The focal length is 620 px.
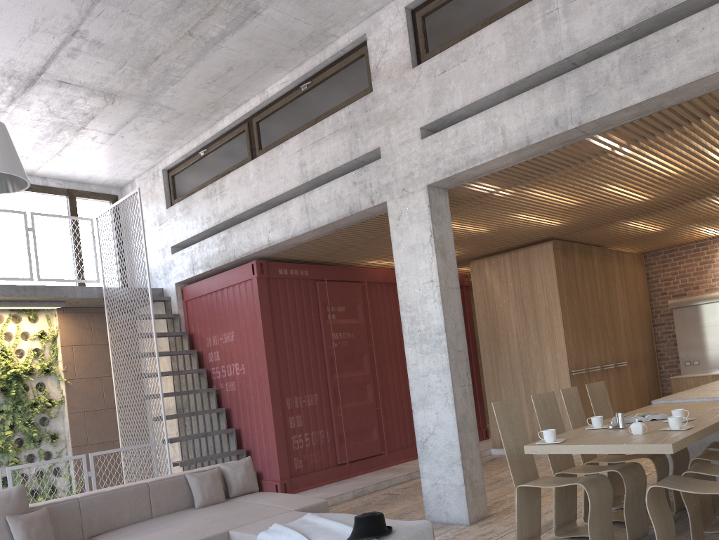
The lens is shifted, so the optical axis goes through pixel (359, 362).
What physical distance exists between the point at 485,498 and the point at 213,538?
2.70m

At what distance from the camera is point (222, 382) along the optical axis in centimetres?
875

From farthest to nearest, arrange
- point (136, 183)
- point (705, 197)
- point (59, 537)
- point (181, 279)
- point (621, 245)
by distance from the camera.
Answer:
point (621, 245), point (136, 183), point (181, 279), point (705, 197), point (59, 537)

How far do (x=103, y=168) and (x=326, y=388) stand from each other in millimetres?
4785

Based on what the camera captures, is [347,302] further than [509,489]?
Yes

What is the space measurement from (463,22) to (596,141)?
1.65 metres

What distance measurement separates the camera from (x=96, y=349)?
9503mm

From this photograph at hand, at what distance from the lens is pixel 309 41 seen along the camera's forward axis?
656 centimetres

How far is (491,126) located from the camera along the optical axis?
5364 mm

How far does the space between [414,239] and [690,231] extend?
6.54 m

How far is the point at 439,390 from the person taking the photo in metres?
5.95

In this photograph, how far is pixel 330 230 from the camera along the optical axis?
7.21 m

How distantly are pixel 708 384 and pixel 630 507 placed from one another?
3613 mm

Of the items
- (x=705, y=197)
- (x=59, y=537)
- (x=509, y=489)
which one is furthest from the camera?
(x=705, y=197)

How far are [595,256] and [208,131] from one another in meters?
6.44

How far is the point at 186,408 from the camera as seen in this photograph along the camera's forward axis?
30.4 feet

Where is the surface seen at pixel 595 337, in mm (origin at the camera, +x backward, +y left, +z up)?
(-9938, -3802, 404)

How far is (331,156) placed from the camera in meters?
6.77

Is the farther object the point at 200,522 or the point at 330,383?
the point at 330,383

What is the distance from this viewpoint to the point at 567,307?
9350 mm

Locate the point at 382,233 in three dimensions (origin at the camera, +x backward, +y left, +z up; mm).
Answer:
(-7695, -285, 1611)

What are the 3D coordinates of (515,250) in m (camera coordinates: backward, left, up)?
(-9.64, -2.44, 1.75)

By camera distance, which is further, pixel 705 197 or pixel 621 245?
pixel 621 245
